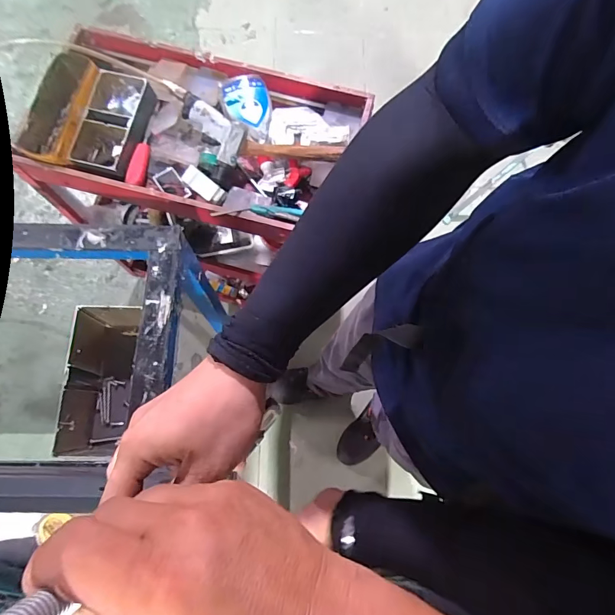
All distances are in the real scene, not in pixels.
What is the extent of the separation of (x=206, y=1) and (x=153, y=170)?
155.9cm

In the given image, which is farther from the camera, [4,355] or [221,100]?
[4,355]

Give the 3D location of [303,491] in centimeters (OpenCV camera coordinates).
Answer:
(-1.2, 56.2, 120.0)

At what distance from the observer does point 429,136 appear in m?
0.26

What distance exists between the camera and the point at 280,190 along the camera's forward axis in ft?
2.55

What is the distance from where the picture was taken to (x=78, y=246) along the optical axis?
594mm

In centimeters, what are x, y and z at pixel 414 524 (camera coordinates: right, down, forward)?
(9.7, 19.7, 35.7)

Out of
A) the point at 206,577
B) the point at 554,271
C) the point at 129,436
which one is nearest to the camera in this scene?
the point at 206,577

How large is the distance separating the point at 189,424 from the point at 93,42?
3.272ft

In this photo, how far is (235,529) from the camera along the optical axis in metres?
0.17

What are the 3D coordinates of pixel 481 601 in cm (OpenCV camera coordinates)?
(13.2, 22.3, 29.9)

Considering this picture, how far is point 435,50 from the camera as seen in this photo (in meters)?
1.92

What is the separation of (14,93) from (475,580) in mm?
2387

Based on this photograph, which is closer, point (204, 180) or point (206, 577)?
point (206, 577)

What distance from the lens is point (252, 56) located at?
6.260 feet

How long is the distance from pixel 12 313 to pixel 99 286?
31.9cm

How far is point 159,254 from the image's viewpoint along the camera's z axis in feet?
1.94

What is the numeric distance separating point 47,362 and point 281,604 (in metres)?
1.52

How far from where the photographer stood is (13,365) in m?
1.36

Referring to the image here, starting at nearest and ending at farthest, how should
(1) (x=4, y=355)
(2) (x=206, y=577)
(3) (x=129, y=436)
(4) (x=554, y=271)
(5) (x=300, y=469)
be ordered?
1. (2) (x=206, y=577)
2. (4) (x=554, y=271)
3. (3) (x=129, y=436)
4. (5) (x=300, y=469)
5. (1) (x=4, y=355)

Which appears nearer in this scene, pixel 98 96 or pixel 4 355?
pixel 98 96

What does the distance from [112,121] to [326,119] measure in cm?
43.9

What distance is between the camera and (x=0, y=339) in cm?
136.1
